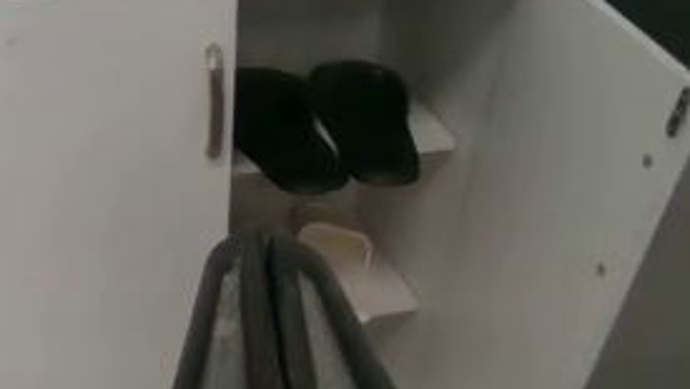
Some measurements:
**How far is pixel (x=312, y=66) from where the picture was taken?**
It's roughly 1.084 m from the lens.

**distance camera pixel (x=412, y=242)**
About 1.078 m from the camera.

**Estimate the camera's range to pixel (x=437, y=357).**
Depth: 1.035 m.

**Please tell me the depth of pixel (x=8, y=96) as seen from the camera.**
Its depth is about 0.616 m.

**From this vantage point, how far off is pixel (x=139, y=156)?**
0.698 m from the camera.

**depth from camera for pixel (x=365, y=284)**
It's about 1.071 m away.

